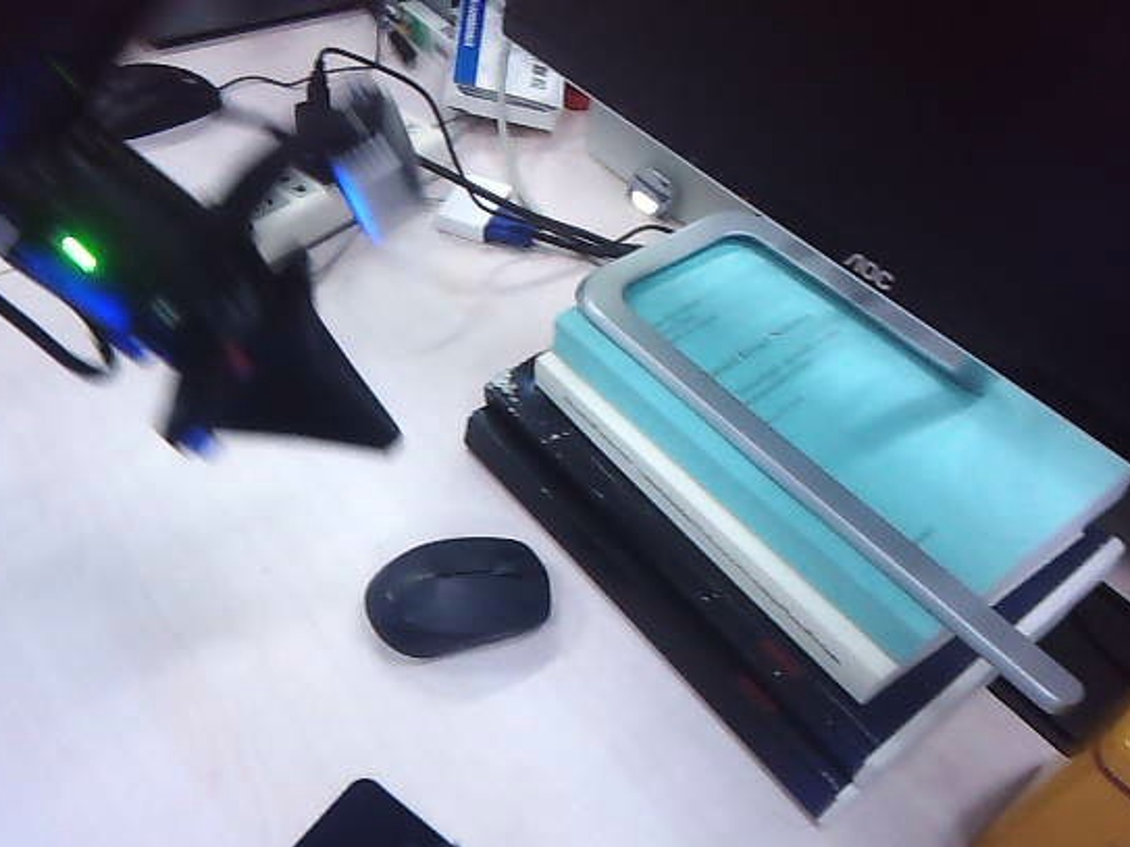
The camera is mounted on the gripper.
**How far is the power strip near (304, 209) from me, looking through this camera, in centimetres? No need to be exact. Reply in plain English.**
Seen from the camera, the power strip near (304, 209) lies at a depth of 67 cm.

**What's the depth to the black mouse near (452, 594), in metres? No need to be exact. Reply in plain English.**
The black mouse near (452, 594) sits 0.48 m from the camera.

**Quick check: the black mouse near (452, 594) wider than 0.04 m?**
yes

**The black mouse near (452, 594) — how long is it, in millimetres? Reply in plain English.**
Along its longest axis, the black mouse near (452, 594) measures 93 mm.

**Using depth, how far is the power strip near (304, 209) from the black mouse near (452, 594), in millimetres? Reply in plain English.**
The distance separating the power strip near (304, 209) and the black mouse near (452, 594) is roughly 333 mm.

